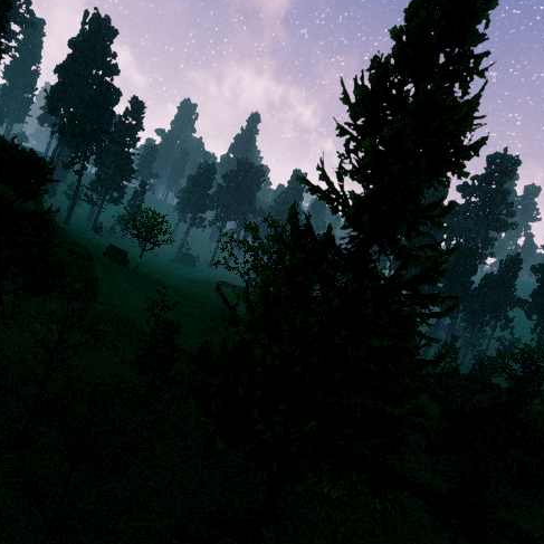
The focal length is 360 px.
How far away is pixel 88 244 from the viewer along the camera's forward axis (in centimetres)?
6153

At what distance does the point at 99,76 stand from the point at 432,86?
300 ft

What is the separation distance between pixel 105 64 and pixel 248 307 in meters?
90.5

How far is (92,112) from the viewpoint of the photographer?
7583 cm

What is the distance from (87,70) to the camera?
83.1m

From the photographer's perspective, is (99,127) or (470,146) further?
(99,127)

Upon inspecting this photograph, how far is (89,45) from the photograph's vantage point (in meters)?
81.2

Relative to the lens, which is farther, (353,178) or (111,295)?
(111,295)

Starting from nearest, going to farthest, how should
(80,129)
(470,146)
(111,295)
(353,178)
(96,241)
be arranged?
(470,146) → (353,178) → (111,295) → (80,129) → (96,241)

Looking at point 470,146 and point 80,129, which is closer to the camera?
point 470,146

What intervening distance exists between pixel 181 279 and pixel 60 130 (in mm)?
35894

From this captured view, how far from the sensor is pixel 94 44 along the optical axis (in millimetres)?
82151

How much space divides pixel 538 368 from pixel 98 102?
94.4 metres

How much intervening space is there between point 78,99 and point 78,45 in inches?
492

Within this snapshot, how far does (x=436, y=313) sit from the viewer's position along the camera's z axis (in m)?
10.4

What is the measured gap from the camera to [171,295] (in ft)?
182

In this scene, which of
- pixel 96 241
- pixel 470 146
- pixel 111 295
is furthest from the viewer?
pixel 96 241

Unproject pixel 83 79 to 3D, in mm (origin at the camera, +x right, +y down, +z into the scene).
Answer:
(-40161, -40933, 82826)

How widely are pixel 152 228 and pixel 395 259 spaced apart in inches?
1982

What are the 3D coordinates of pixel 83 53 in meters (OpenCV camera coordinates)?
(-38.81, -45.13, 80.40)

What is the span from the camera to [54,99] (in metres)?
78.0

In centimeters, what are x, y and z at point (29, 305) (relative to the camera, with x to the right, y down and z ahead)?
(-1916, 277, 2992)

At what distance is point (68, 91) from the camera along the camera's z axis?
80.4m
